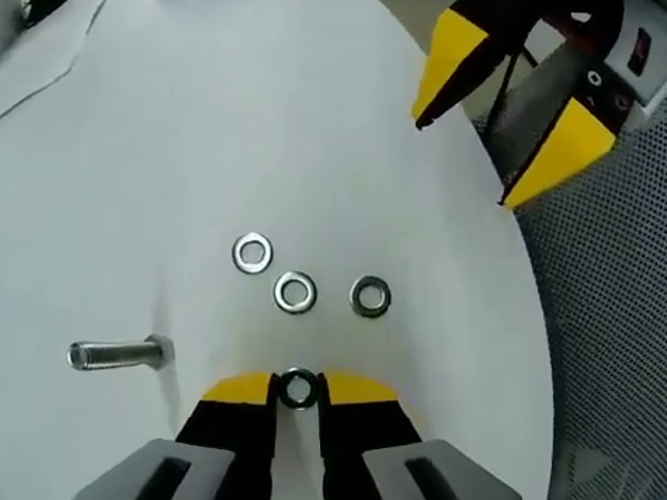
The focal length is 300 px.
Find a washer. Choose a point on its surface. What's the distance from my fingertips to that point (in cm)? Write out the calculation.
Where the fingertips would meet: at (285, 356), depth ≈ 12.4 cm
Washer: at (295, 308), depth ≈ 13.2 cm
Ahead = object depth - fingertip depth = 13.2 - 12.4 = 0.8 cm
Right of the fingertips ≈ 0.5 cm
Down from the fingertips ≈ -2.0 cm
Total distance = √(ahead² + right² + down²) = √(0.8² + 0.5² + (-2.0)²) = 2.2 cm
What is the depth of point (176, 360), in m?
0.127
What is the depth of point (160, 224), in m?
0.148
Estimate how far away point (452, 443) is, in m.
0.108
